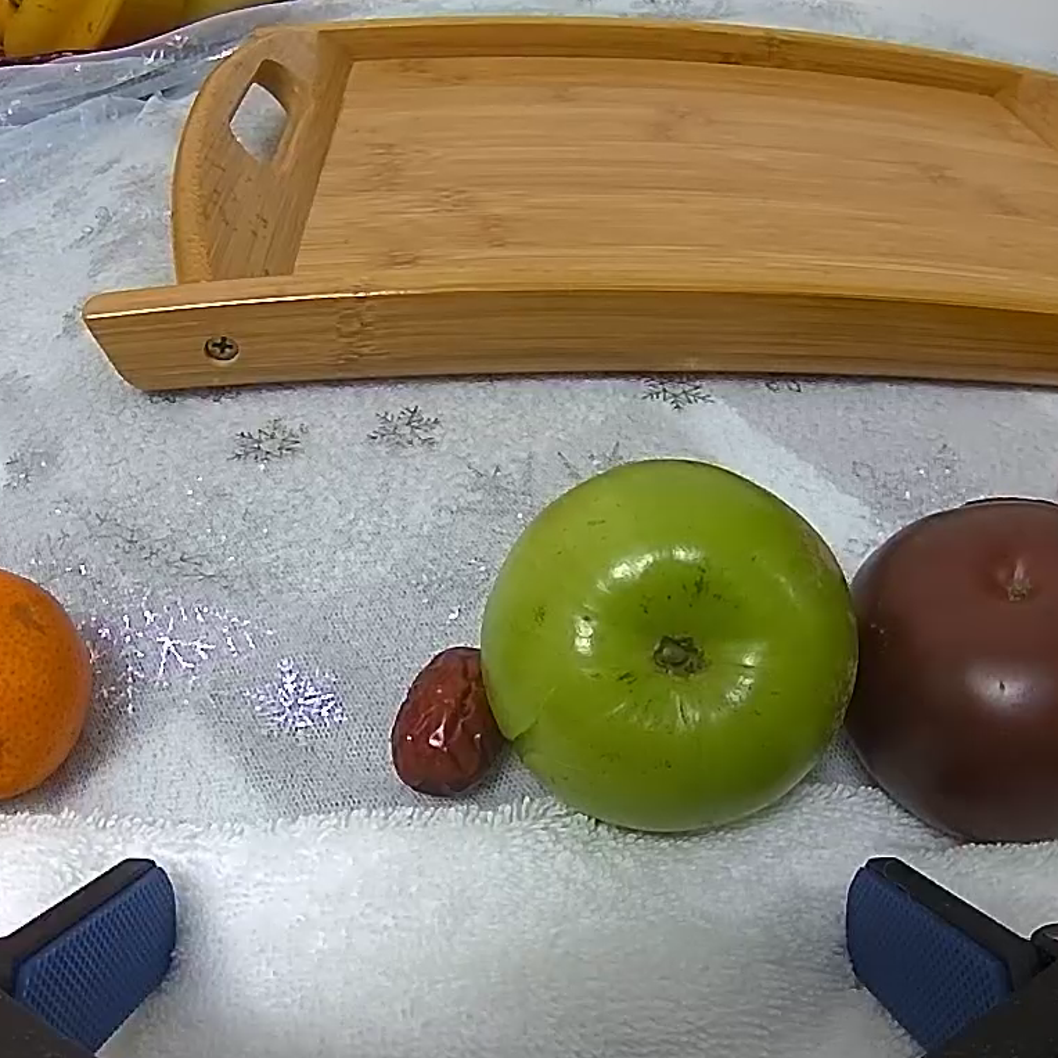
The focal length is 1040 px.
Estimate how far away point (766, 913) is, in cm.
15.2
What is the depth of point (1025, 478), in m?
0.23
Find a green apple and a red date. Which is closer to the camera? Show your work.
Green apple: at (672, 643), depth ≈ 14.0 cm
Red date: at (449, 736), depth ≈ 16.3 cm
Comparison: 14.0 < 16.3
Closer to the camera: green apple
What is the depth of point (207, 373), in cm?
23.1
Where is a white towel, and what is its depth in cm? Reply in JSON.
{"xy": [456, 979], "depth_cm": 14.5}
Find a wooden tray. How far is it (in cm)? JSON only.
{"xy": [471, 198], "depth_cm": 29.2}
